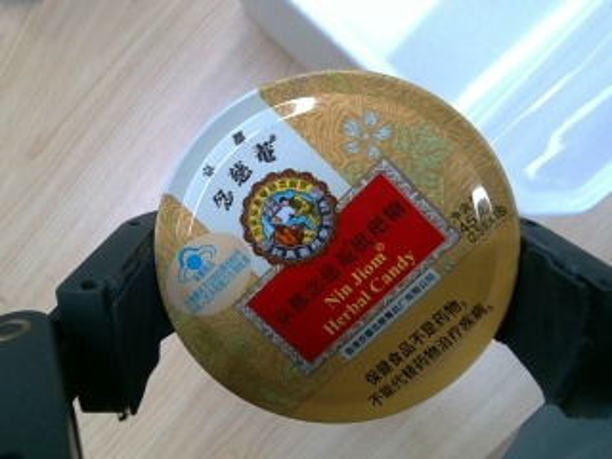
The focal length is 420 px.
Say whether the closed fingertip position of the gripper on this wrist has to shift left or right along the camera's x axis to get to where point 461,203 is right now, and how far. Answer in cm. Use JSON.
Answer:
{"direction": "right", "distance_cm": 2.3}

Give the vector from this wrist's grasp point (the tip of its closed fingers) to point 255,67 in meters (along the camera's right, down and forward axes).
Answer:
(-0.034, -0.102, 0.131)

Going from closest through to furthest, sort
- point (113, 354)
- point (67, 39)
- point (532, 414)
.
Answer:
point (113, 354), point (67, 39), point (532, 414)

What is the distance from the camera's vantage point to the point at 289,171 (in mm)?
72

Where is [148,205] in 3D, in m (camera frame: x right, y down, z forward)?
(-0.100, -0.015, 0.256)

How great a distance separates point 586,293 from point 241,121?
63mm

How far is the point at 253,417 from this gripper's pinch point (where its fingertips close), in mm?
203

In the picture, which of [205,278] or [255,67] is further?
[255,67]

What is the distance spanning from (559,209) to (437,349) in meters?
0.08

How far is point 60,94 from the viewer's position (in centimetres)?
24.7

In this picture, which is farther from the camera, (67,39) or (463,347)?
(67,39)

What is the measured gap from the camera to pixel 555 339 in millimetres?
75

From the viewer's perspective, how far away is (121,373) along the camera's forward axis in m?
0.07

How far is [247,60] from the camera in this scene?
24.3cm

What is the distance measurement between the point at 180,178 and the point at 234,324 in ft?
0.09

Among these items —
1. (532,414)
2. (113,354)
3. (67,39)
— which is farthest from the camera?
(532,414)

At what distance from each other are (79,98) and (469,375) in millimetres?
299

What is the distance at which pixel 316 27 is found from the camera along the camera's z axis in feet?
0.58

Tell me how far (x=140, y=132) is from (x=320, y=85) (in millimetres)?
210

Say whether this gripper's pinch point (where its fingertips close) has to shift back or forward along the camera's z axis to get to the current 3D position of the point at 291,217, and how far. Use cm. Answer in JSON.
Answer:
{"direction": "back", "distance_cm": 3.9}

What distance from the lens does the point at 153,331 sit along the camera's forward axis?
8.1 cm

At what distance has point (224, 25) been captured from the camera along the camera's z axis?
0.24 m

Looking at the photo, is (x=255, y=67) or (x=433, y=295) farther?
(x=255, y=67)

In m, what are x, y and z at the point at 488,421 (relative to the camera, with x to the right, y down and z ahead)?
(0.116, 0.122, 0.269)

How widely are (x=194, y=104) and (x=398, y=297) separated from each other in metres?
0.21

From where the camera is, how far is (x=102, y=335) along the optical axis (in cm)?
6.6

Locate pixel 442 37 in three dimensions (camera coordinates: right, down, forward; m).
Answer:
(0.077, -0.109, 0.238)
